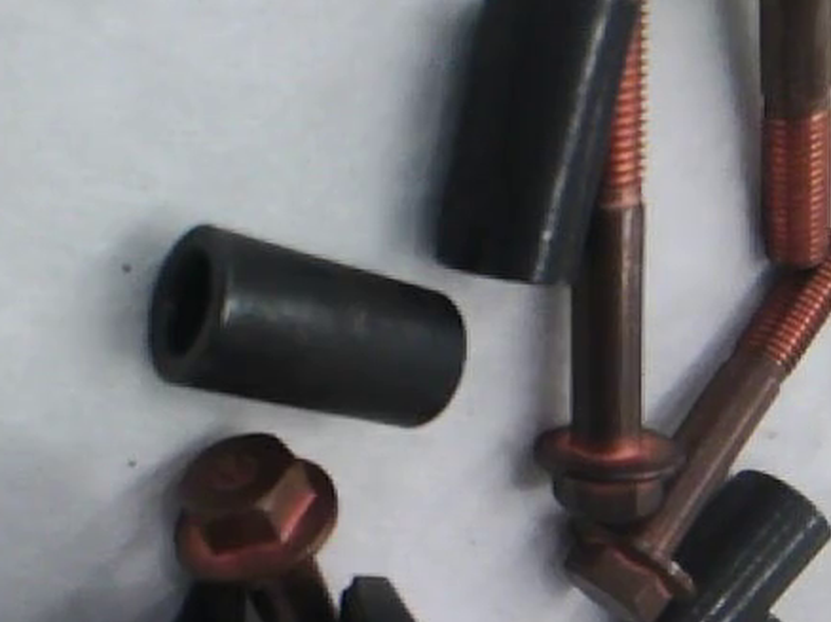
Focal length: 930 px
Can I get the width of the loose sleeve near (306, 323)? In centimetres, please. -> Approximately 1.7 centimetres.
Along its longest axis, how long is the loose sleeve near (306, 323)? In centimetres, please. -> Roughly 3.8 centimetres at its longest.
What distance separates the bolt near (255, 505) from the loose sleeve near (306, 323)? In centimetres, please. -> Looks like 2.2 centimetres.
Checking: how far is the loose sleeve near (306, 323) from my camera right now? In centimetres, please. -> 10.2 centimetres.
